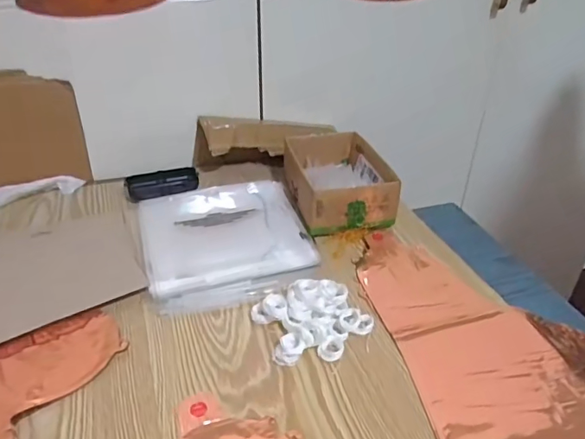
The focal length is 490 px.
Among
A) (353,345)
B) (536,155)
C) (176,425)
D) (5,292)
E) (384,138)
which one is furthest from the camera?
(536,155)

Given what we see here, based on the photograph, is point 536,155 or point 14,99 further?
point 536,155

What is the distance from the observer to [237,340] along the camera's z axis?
523 millimetres

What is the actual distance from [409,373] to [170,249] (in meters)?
0.334

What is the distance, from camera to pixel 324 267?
2.041ft

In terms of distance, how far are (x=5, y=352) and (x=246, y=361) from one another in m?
0.253

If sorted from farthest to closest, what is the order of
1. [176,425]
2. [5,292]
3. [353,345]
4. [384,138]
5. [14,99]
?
[384,138], [14,99], [5,292], [353,345], [176,425]

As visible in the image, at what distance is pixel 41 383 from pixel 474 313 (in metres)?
0.450

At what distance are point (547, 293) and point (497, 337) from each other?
0.176 m

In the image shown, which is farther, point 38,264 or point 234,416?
point 38,264

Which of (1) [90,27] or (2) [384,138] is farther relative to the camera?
(2) [384,138]

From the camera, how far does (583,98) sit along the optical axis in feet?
3.922

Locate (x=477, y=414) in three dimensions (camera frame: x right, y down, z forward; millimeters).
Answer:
(166, 176, 447)

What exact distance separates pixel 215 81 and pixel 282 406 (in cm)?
55.6

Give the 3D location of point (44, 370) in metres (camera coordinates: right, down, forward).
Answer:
(-0.245, 0.149, 0.480)

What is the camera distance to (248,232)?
0.673 m

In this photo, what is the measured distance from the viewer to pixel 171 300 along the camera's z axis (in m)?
0.564

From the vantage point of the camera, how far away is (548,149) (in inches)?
51.88

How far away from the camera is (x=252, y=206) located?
714mm

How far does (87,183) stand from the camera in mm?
803

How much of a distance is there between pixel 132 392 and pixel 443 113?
856 mm

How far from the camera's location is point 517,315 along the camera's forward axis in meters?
0.542

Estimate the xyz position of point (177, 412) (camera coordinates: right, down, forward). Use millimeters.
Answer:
(-106, 177, 448)
